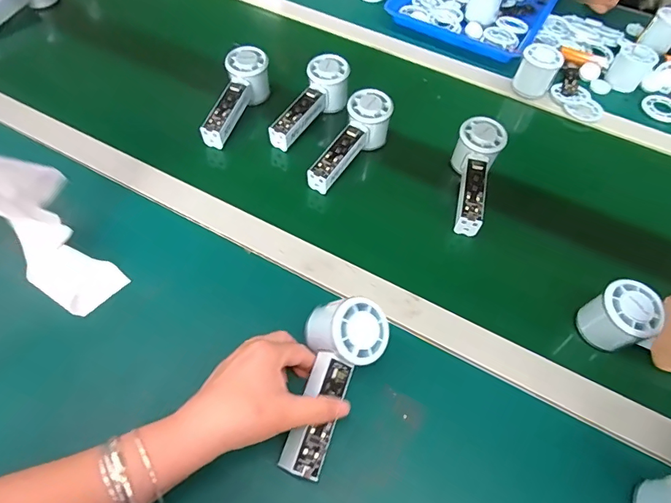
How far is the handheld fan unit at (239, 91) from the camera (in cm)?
61.1
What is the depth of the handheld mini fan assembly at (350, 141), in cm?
56.1
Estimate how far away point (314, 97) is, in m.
0.583
